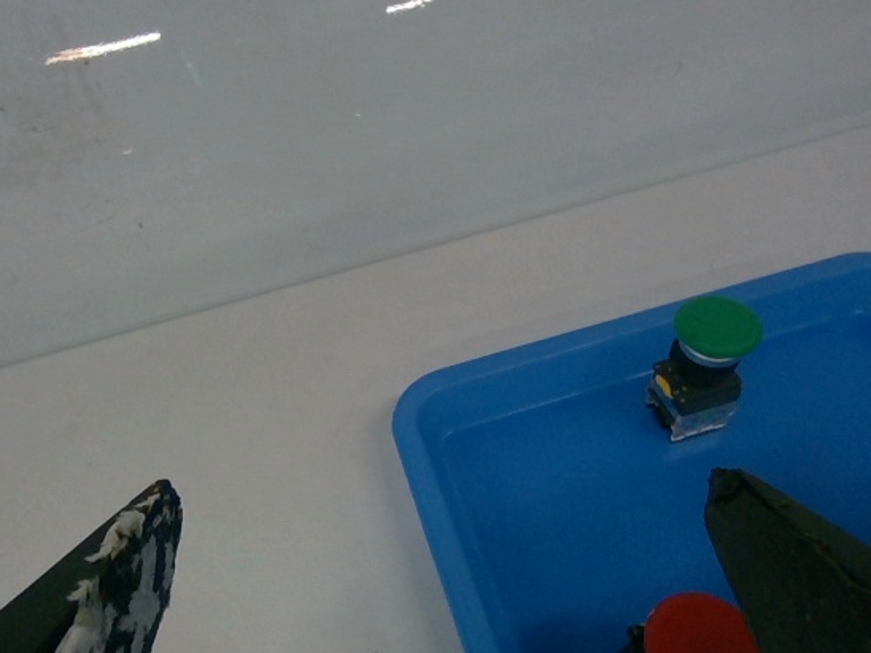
Once the photo is flipped top to bottom, which side of the frame holds the green button at (719, 328), right or left?

right

If the camera rolled a full turn around its lens axis, which side of the image would the red button at (684, 650) be on, left or right?

right

